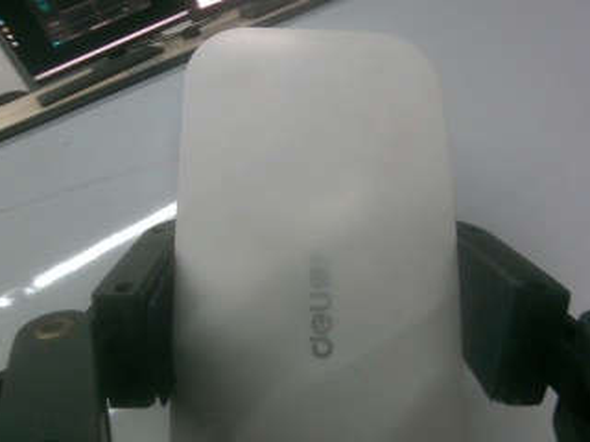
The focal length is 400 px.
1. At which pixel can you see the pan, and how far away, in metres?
Not in the image
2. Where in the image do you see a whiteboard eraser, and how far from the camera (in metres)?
(316, 231), 0.09 m
